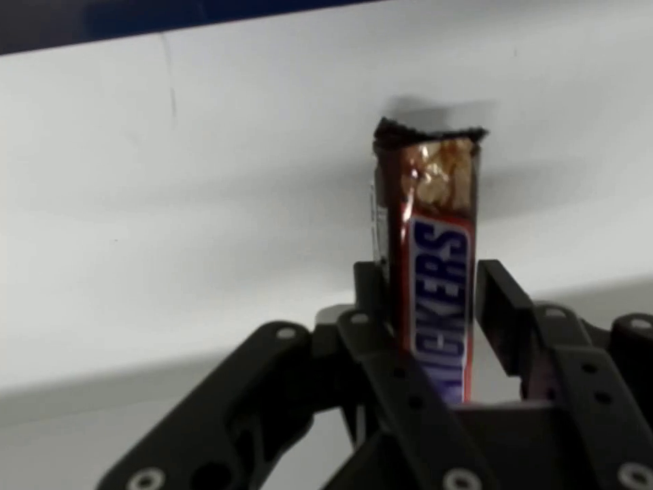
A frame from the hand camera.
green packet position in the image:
Not in view
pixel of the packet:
(441,271)
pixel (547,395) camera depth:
10 centimeters
